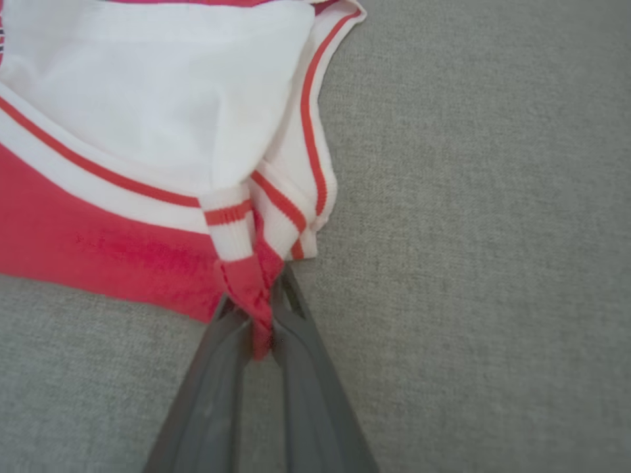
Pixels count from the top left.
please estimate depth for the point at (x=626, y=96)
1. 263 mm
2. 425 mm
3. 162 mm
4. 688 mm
3.
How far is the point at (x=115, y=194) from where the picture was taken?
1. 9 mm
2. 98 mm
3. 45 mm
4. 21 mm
2.
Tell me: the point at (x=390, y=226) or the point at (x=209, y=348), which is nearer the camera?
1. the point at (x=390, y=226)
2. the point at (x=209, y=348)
2.
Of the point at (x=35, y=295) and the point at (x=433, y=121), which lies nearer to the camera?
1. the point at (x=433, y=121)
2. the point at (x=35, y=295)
2.
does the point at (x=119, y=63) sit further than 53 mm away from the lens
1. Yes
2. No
1.
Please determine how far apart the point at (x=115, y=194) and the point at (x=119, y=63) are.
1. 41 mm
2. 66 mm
2.
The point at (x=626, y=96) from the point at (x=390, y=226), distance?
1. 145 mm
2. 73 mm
1.
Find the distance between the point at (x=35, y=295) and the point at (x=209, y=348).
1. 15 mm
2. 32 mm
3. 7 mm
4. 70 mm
4.
